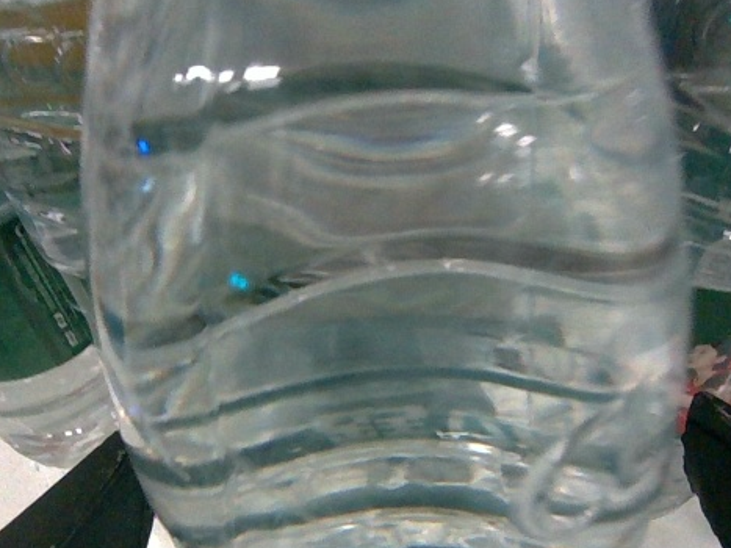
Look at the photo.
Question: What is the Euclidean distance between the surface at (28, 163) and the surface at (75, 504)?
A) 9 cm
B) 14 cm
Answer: A

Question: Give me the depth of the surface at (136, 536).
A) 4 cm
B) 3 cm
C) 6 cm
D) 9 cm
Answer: D

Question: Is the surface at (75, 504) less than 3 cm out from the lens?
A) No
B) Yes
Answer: A

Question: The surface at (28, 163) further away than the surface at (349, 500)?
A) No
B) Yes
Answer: B

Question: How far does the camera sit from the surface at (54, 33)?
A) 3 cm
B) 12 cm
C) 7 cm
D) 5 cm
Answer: B

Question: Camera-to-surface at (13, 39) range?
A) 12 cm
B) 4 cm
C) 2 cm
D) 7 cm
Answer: A

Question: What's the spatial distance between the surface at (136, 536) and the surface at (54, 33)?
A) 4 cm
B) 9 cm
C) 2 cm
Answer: B

